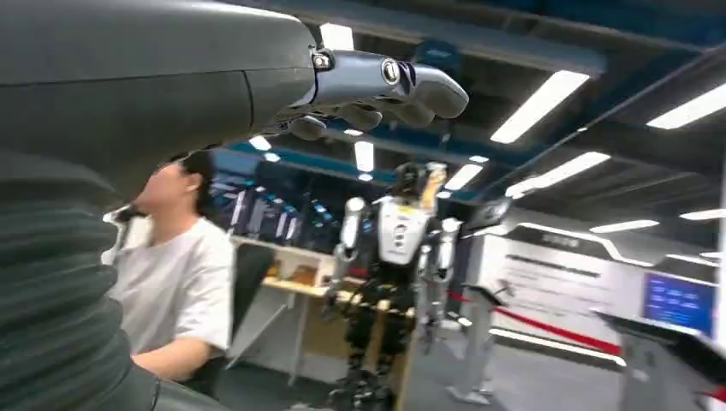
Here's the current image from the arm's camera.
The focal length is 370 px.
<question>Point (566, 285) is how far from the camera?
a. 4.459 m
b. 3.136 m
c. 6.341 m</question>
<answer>a</answer>
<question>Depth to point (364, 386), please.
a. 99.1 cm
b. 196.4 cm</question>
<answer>b</answer>
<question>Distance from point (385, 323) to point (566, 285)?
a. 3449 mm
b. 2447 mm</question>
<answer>a</answer>
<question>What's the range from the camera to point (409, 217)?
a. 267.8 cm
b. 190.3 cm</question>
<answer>b</answer>
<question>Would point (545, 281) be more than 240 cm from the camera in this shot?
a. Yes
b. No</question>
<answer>a</answer>
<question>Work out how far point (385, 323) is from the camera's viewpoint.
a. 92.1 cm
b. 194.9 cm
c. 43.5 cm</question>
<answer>b</answer>
